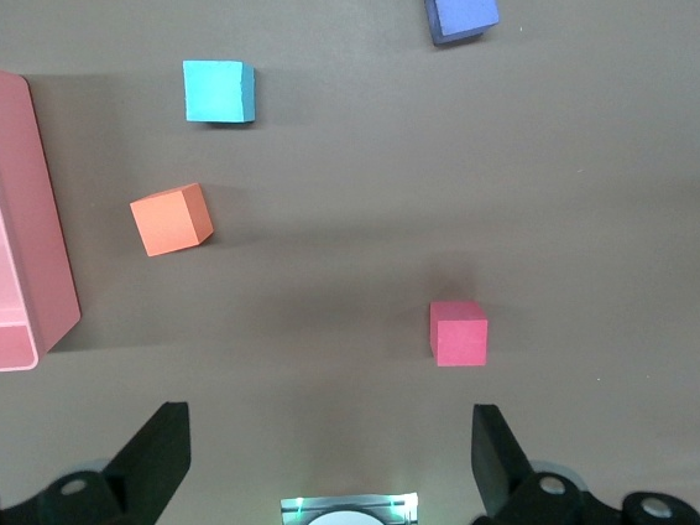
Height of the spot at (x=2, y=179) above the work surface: 9 centimetres.
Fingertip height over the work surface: 43 centimetres.
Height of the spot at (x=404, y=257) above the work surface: 0 centimetres.
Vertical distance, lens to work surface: 57 centimetres.
